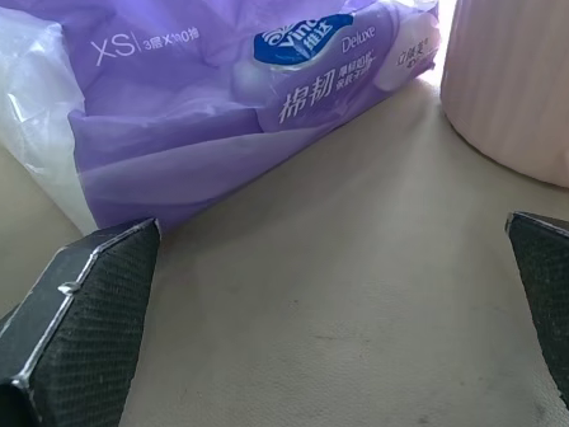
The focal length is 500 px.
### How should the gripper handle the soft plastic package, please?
Grip it gently around its body, so the thin plastic doesn't tear.

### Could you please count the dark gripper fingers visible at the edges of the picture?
Two gripper fingers

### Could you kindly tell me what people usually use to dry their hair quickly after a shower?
A hair dryer

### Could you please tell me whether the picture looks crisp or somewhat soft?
It looks somewhat soft, with fine details a little smeared.

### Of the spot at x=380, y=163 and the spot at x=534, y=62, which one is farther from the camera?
spot at x=380, y=163

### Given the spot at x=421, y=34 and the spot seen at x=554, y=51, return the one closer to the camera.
spot seen at x=554, y=51

